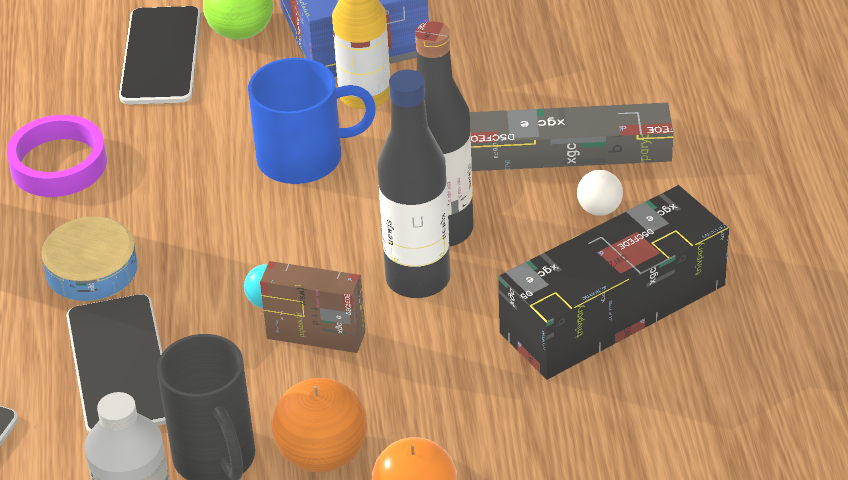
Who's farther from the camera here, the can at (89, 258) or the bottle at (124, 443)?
the can
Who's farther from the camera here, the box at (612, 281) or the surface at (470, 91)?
the surface at (470, 91)
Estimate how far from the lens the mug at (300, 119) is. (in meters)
2.16 m
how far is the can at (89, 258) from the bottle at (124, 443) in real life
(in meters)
0.32 m
